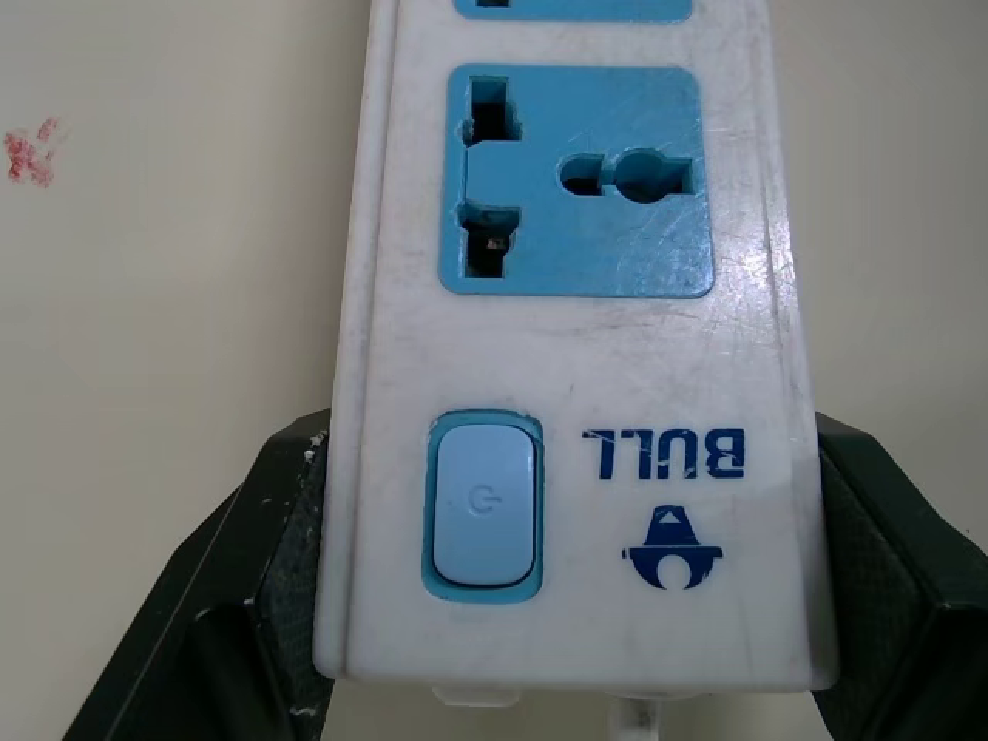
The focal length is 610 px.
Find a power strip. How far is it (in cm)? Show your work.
Position in the image: (571, 386)
Edge pixels: (337, 351), (806, 351)
Span in the image = 806 - 337 = 469 px
True span ≈ 5.9 cm
Distance = focal length × true span / span in the image = 610 × 5.9 / 469 = 7.7 cm
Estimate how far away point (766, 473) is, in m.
0.072
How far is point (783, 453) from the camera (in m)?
0.072
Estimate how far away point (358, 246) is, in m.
0.080
